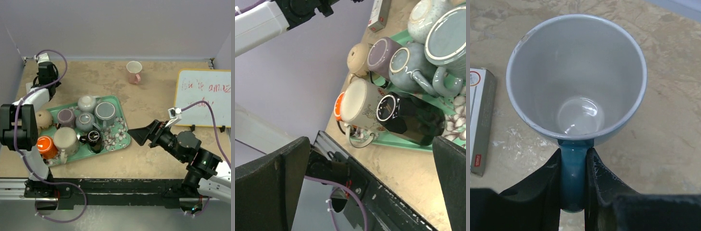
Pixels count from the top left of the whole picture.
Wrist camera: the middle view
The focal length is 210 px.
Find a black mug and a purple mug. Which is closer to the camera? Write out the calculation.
Black mug: at (396, 113), depth ~ 33.1 cm
Purple mug: at (382, 53), depth ~ 46.3 cm
Depths: 33.1 < 46.3
Answer: black mug
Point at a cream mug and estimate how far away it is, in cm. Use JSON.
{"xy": [360, 108], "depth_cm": 42.1}
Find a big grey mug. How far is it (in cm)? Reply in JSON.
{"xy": [463, 41], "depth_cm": 30.2}
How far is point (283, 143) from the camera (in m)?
0.45
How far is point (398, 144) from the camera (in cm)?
45.3
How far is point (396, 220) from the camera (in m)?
0.41
